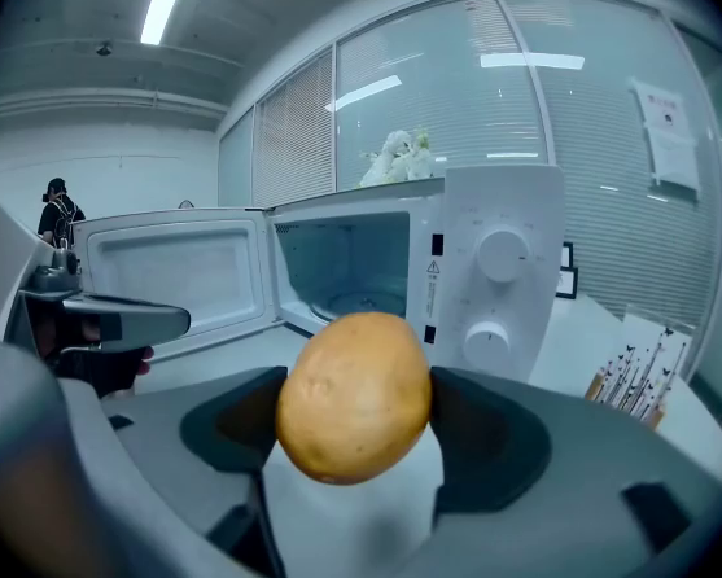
### Depth to the fruit seen at (355, 397), please. Report lengths in centimeters. Round it.
6

### how far is it the fruit seen at (355, 397) to the spot at pixel (423, 127)
Report lengths in centimeters. Round it.
106

### Who's farther from the camera here, the spot at pixel (262, 275) or the spot at pixel (208, 173)?
spot at pixel (208, 173)

### The spot at pixel (301, 263) closer than the spot at pixel (338, 183)?
yes

### What's the z-distance of the spot at pixel (187, 349) from the camera, in centimeters? Round it.
28

